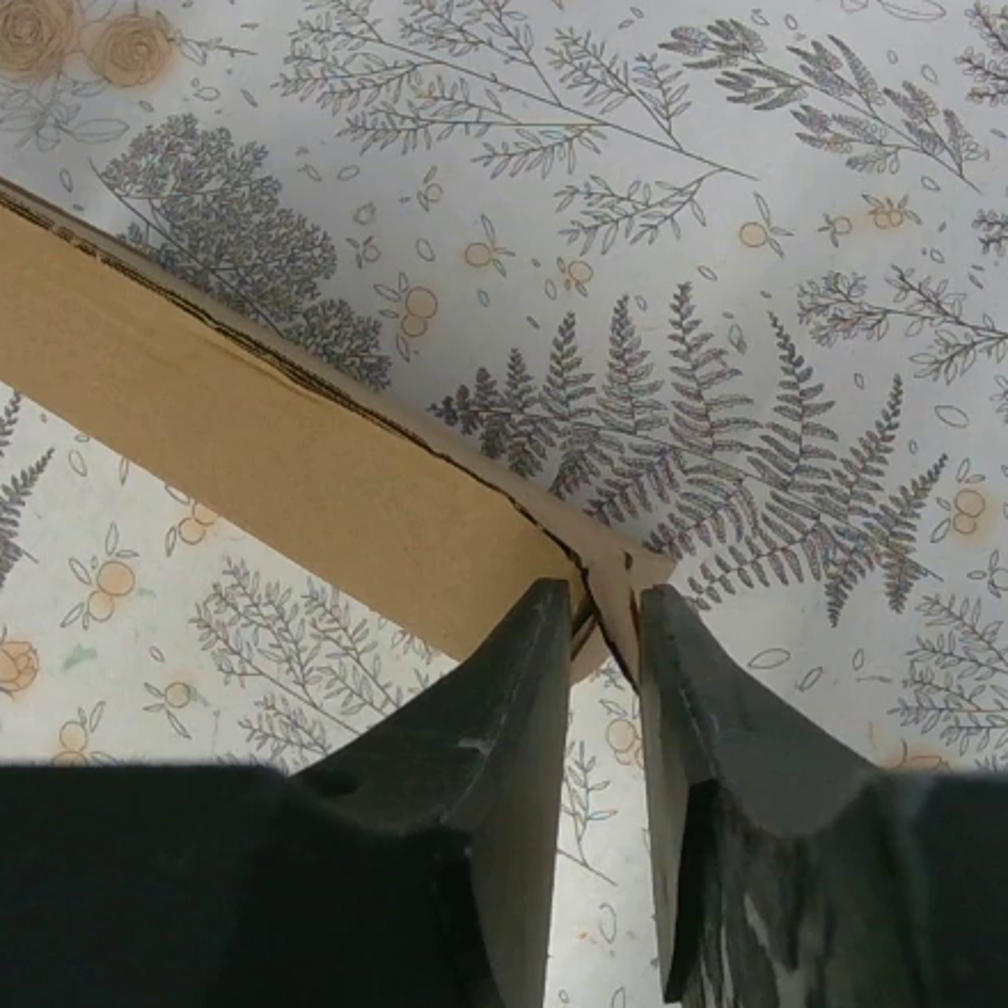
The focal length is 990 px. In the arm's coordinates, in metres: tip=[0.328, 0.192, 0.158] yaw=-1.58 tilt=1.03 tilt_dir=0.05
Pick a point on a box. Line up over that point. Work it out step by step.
Box: pixel (344, 479)
Going straight down, the gripper lands at: (613, 610)
Error right in the picture ≈ -0.047 m
Error up in the picture ≈ 0.024 m
Picture right, in the arm's axes = (cos(yaw), sin(yaw)) = (cos(-1.58), sin(-1.58)) = (-0.009, -1.000)
Picture up, in the arm's axes = (-sin(yaw), cos(yaw)) = (1.000, -0.009)
Move = error right · picture right + error up · picture up = -0.047 · (-0.009, -1.000) + 0.024 · (1.000, -0.009) = (0.024, 0.047) m
Goal = tip + move = (0.328, 0.192) + (0.024, 0.047) = (0.352, 0.239) m
Length of the move = √(0.024² + 0.047²) = 0.053 m
Lined up before the move (within 0.02 m)? 0.053 ≥ 0.02, so no
